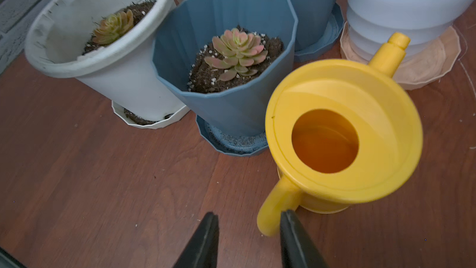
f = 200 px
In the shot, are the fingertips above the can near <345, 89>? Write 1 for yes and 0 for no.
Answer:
0
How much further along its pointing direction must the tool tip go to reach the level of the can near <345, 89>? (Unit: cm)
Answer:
approximately 7.1 centimetres
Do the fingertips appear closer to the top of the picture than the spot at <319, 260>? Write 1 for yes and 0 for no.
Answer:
1
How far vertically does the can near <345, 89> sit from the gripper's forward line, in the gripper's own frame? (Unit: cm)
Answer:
3.7 centimetres up
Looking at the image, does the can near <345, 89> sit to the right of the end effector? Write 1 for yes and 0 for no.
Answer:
1
